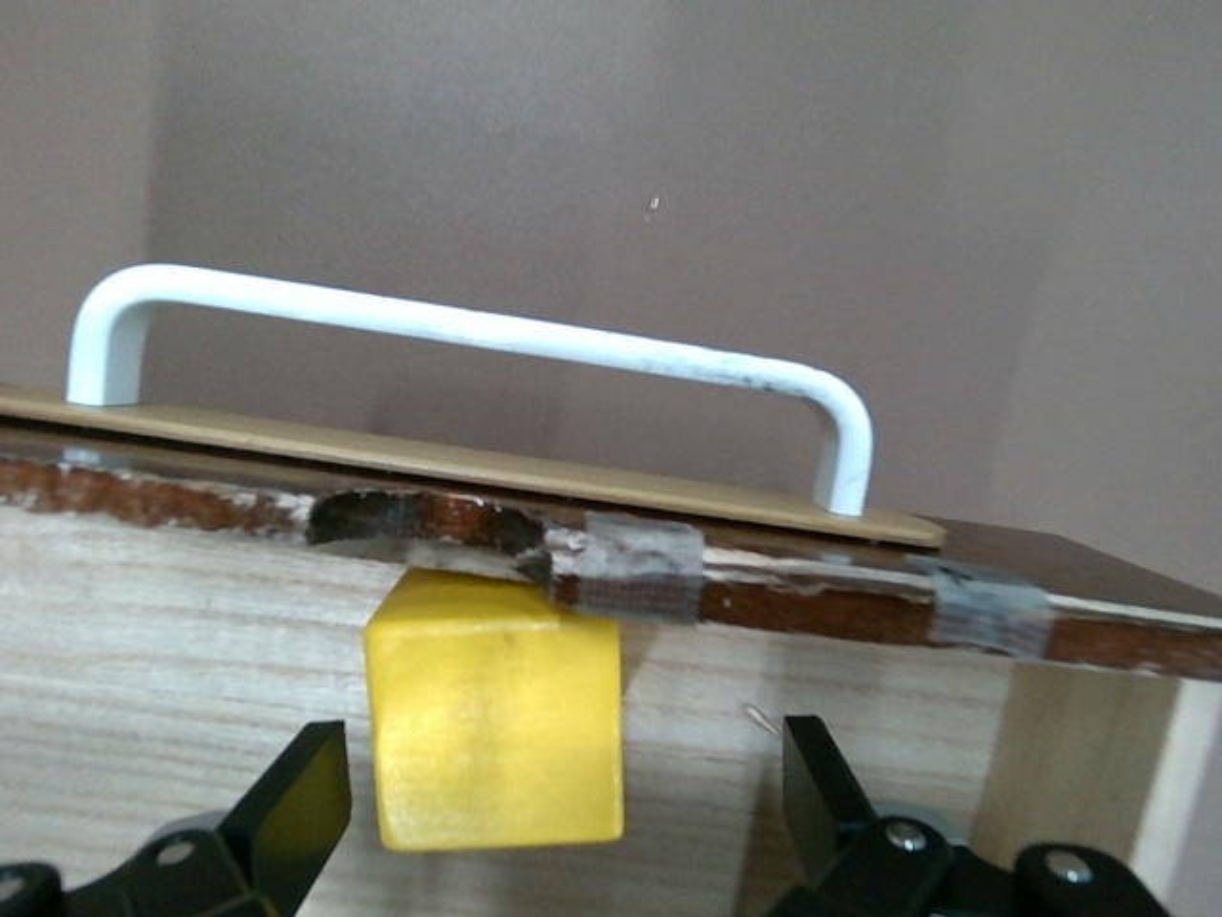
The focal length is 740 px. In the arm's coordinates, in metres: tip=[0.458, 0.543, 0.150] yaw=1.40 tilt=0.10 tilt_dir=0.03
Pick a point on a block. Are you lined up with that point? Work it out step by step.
Block: pixel (497, 711)
Where the gripper would land: (566, 730)
Gap right in the picture ≈ -0.011 m
Gap up in the picture ≈ 0.020 m
Picture right, in the arm's axes = (cos(yaw), sin(yaw)) = (cos(1.40), sin(1.40)) = (0.170, 0.985)
Picture up, in the arm's axes = (-sin(yaw), cos(yaw)) = (-0.985, 0.170)
Move = gap right × picture right + gap up × picture up = -0.011 × (0.170, 0.985) + 0.020 × (-0.985, 0.170) = (-0.022, -0.007) m
New position = tip + move = (0.458, 0.543) + (-0.022, -0.007) = (0.436, 0.536) m
Distance to move = √((-0.022)² + (-0.007)²) = 0.023 m
Lined up (within 0.02 m)? 0.023 ≥ 0.02, so no
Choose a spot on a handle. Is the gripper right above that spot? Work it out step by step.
Handle: pixel (478, 335)
Where the gripper would land: (566, 730)
Gap right in the picture ≈ -0.015 m
Gap up in the picture ≈ 0.087 m
Picture right, in the arm's axes = (cos(yaw), sin(yaw)) = (cos(1.40), sin(1.40)) = (0.170, 0.985)
Picture up, in the arm's axes = (-sin(yaw), cos(yaw)) = (-0.985, 0.170)
Move = gap right × picture right + gap up × picture up = -0.015 × (0.170, 0.985) + 0.087 × (-0.985, 0.170) = (-0.088, 0.000) m
New position = tip + move = (0.458, 0.543) + (-0.088, 0.000) = (0.370, 0.543) m
Distance to move = √((-0.088)² + 0.000²) = 0.088 m
Lined up (within 0.02 m)? 0.088 ≥ 0.02, so no
